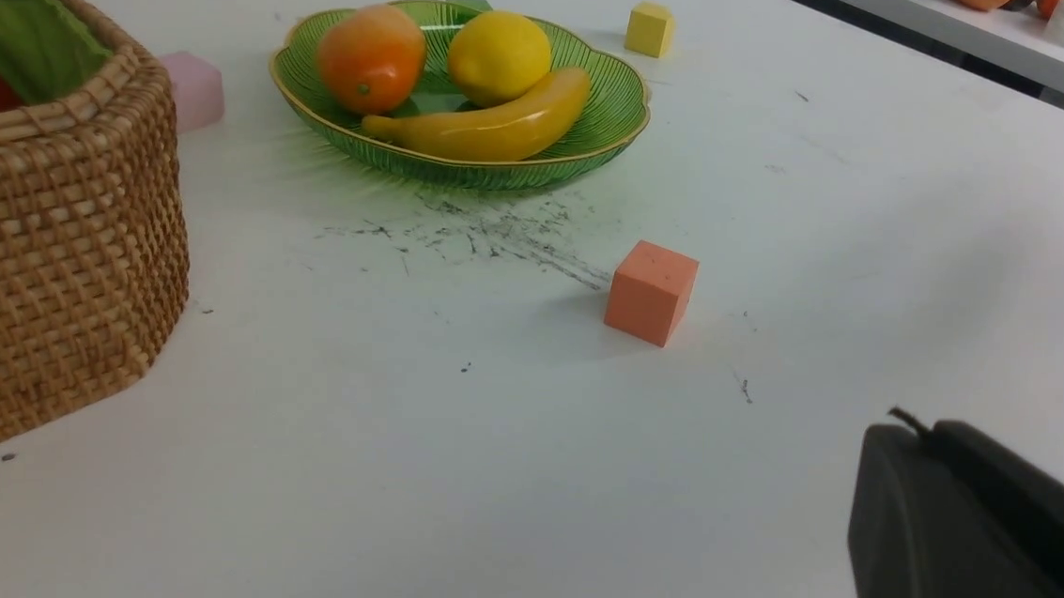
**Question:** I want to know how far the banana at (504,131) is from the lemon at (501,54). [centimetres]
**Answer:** 6.6 centimetres

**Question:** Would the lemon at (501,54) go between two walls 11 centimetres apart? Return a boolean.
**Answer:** True

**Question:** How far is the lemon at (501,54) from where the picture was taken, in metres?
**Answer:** 0.570 metres

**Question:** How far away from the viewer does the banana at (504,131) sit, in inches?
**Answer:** 21.2 inches

